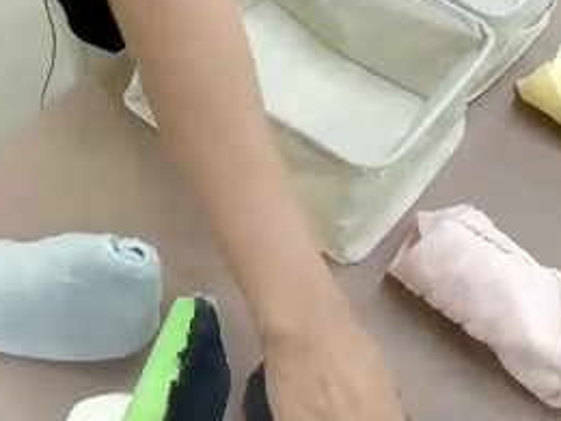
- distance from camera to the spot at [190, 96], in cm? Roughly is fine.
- 48 centimetres
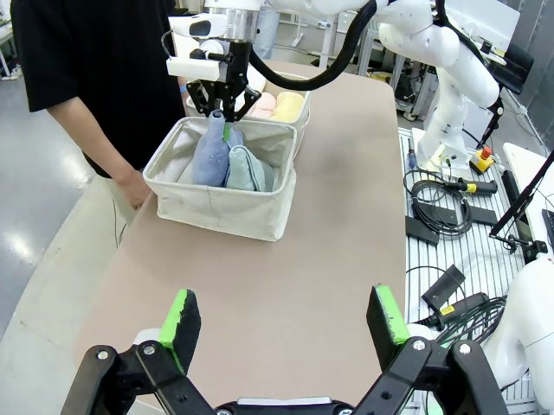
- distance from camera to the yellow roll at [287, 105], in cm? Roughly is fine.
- 78 centimetres
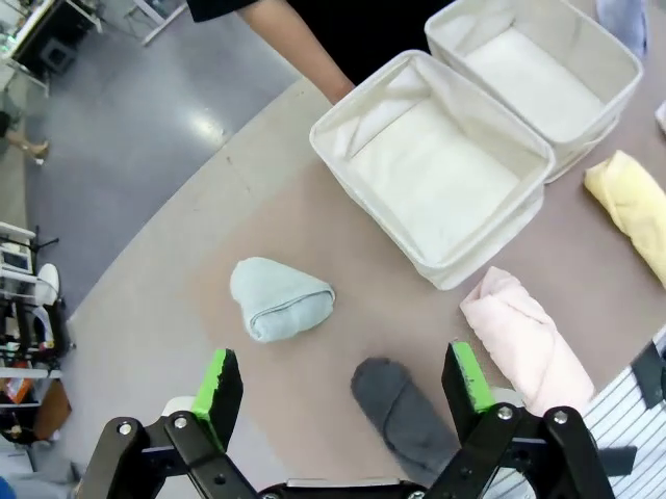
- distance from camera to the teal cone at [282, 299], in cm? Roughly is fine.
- 50 centimetres
